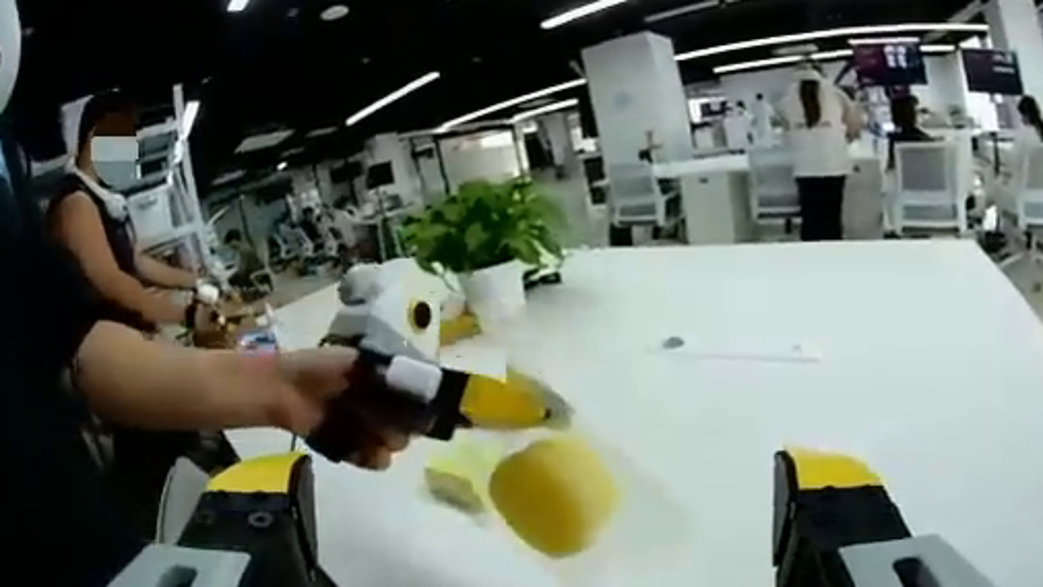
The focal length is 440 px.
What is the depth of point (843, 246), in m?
0.907
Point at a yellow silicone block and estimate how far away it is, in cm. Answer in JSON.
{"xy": [554, 490], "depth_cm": 20.8}
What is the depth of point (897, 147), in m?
1.766
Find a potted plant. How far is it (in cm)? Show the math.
Location: (490, 232)
Edges: (456, 273), (532, 183)
Apparent size = sqrt((532 - 456)^2 + (273 - 183)^2) = 118 px
Real size: about 26.1 cm
Distance = focal length * real size / apparent size = 440 * 26.1 / 118 = 97.3 cm
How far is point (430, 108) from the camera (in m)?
5.600
